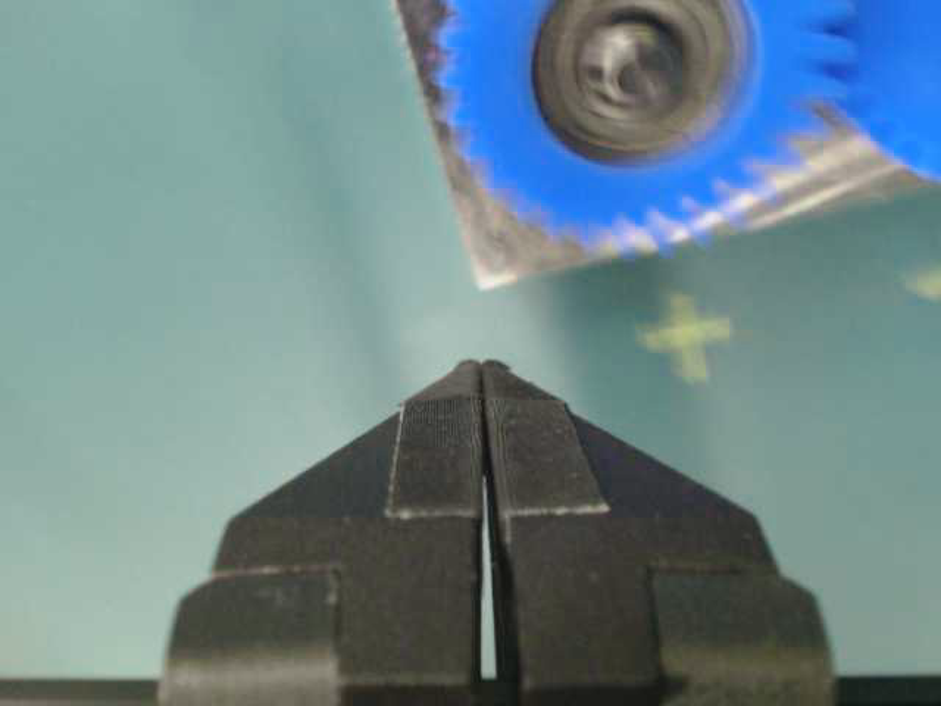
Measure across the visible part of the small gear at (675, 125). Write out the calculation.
True span: about 6.4 cm
Opposite edges: (452, 125), (825, 125)
Apparent span = 825 - 452 = 373 px
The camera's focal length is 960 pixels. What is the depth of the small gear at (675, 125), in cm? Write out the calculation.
Depth = focal length * true span / apparent span = 960 * 6.4 / 373 = 16.5 cm
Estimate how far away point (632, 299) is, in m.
0.255
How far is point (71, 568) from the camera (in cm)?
31.9
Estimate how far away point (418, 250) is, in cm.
25.4
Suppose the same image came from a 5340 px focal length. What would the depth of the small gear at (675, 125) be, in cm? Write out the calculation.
Depth = focal length * true span / apparent span = 5340 * 6.4 / 373 = 91.6 cm
